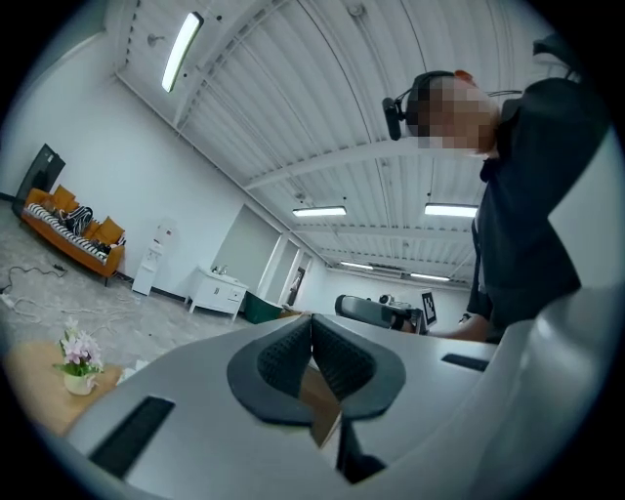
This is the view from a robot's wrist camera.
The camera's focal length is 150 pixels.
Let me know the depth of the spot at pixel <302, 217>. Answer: about 3.935 metres
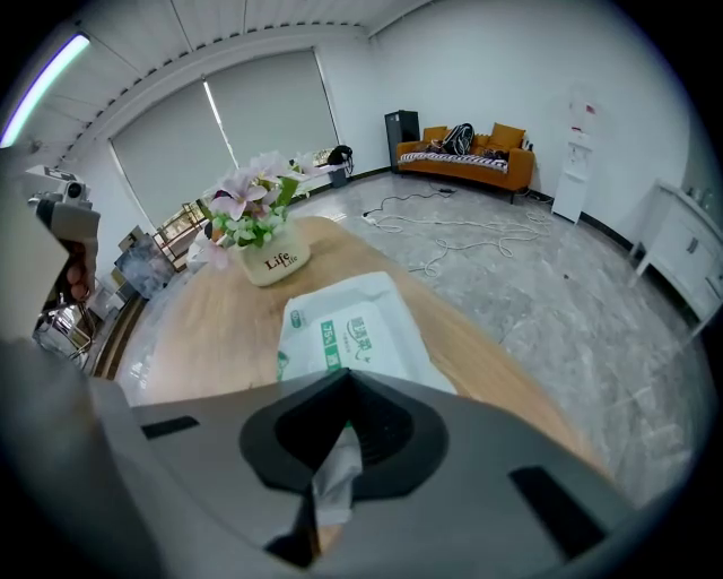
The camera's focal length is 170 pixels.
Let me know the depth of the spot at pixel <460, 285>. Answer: about 0.753 metres
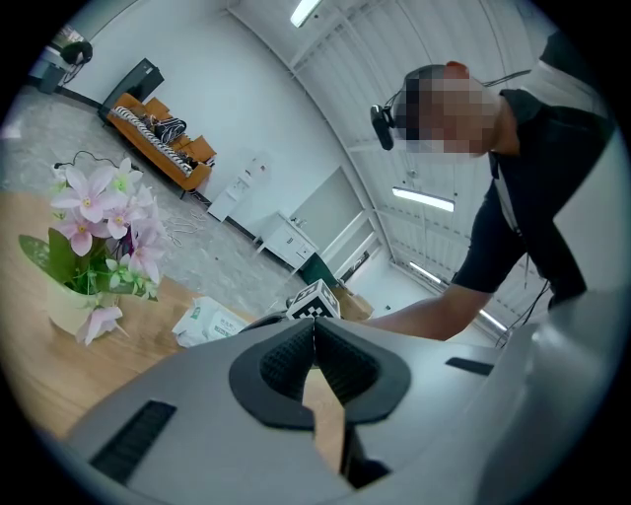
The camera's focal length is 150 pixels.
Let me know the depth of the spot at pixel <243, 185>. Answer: about 2.094 metres
